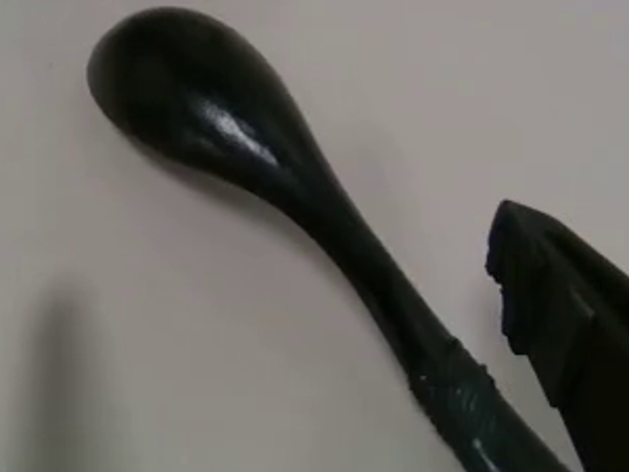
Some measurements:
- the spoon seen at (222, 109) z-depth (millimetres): 153
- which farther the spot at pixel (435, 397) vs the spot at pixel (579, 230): spot at pixel (579, 230)
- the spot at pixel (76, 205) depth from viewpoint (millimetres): 164
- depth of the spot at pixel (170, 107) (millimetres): 156
